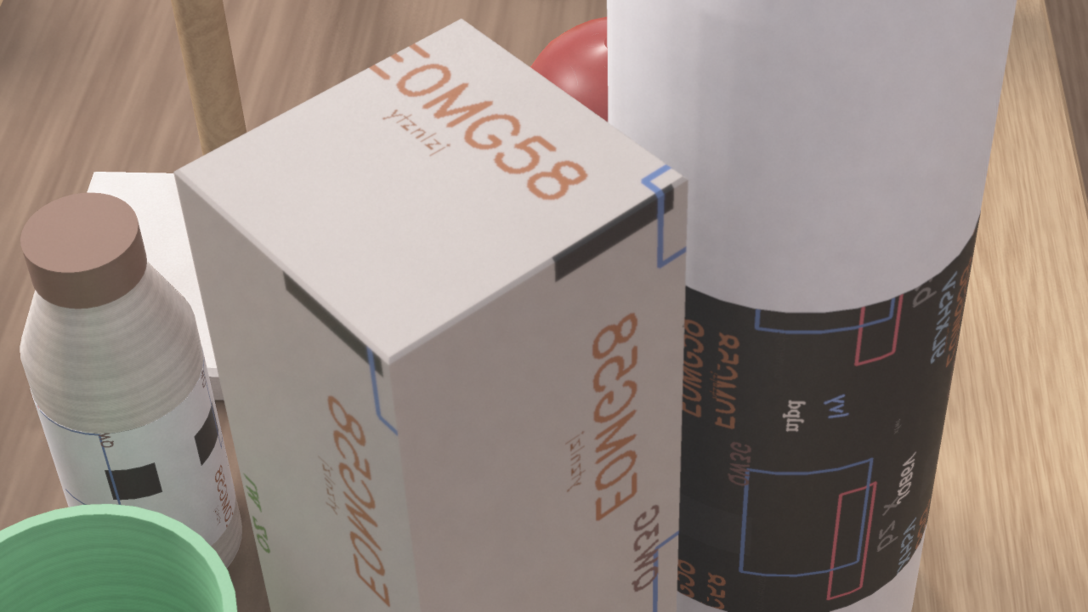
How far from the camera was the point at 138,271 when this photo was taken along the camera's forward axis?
1.653 feet

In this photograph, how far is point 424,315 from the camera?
0.351m

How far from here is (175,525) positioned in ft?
1.490

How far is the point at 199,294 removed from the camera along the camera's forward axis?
0.643 m

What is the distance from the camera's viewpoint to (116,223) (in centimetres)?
50.2

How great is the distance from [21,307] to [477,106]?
1.048 ft

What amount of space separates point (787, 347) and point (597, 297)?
79mm

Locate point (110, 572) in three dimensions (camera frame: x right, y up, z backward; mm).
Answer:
(-104, -64, -470)

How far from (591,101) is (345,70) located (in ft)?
0.473

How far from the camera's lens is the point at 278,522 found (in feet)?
1.452

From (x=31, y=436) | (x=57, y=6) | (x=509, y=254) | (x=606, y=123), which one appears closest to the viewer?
(x=509, y=254)

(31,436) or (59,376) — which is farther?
(31,436)

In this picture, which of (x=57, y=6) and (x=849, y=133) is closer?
(x=849, y=133)

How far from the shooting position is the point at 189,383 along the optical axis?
52.8 cm

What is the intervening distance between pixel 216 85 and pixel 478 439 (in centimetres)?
24.7

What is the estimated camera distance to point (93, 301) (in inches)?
19.60

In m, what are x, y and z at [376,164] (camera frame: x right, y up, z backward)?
(-0.033, 0.028, -0.380)
